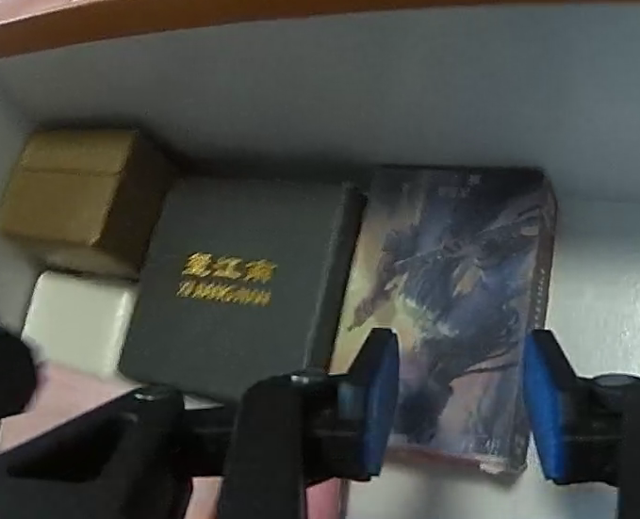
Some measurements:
What's the distance to the card pack @ <463, 270> from the camera position?
Answer:
Depth: 203 millimeters.
From the camera, how far is the black case @ <246, 280>?
Answer:
Approximately 224 millimeters.
How far apart, point to point, are the black case @ <246, 280> and point <333, 269>?
Answer:
Around 29 millimeters.
